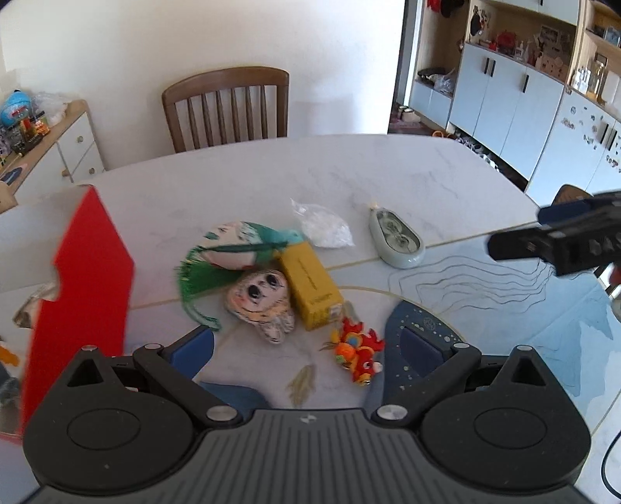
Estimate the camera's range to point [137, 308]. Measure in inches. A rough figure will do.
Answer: It's about 10 inches away.
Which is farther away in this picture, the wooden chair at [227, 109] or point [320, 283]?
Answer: The farther one is the wooden chair at [227, 109].
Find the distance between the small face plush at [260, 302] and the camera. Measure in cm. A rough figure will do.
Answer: Depth: 21 centimetres.
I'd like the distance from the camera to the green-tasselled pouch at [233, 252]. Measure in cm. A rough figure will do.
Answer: Somewhere near 22 centimetres.
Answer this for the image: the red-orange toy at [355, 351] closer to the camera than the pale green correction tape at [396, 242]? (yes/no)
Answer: yes
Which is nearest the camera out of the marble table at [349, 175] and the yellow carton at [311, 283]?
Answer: The yellow carton, I think.
